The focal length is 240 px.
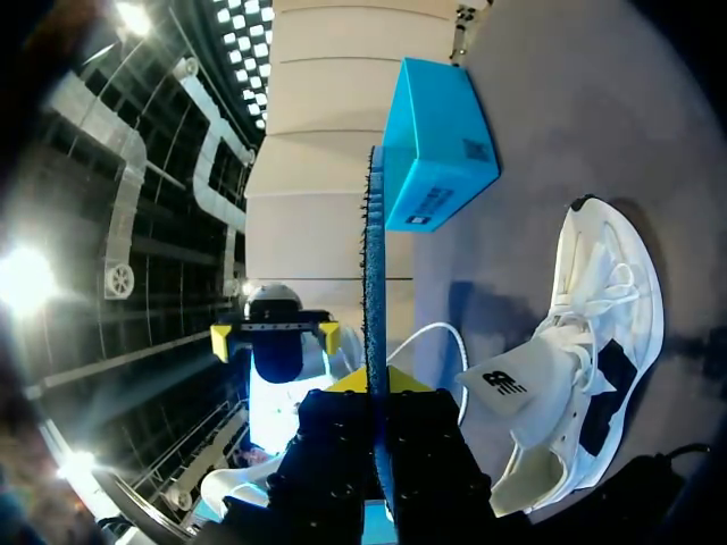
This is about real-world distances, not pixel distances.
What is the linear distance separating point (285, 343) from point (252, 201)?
1.803 m

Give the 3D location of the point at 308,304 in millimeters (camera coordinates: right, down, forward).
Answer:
(-575, 205, 1867)

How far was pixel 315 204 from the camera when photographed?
1.718 m

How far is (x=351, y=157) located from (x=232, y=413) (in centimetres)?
696.9

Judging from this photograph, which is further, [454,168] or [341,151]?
[341,151]

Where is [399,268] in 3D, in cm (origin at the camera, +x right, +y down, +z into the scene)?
(15.7, -8.8, 190.3)

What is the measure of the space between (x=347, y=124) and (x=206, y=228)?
4526mm

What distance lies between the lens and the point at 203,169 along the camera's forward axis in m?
3.850

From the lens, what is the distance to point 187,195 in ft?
11.979

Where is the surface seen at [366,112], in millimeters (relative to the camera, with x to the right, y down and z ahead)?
(-122, -1524, 1804)

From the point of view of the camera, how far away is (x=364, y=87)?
1603 millimetres

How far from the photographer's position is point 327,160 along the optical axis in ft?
5.809

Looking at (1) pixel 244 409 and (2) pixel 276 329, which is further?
(1) pixel 244 409

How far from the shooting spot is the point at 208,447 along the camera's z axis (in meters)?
3.708

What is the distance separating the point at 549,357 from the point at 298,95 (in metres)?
2.388

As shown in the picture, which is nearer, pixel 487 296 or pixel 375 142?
pixel 487 296

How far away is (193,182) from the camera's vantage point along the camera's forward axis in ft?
12.046

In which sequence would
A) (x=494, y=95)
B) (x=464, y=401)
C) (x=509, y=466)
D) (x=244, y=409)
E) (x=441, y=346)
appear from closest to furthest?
1. (x=509, y=466)
2. (x=494, y=95)
3. (x=464, y=401)
4. (x=441, y=346)
5. (x=244, y=409)

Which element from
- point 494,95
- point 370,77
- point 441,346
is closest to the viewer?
point 494,95

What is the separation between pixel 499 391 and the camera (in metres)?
0.101

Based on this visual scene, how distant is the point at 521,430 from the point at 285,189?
1.910m

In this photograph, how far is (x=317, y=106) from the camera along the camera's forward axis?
1691 mm

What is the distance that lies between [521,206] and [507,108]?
16.7 centimetres
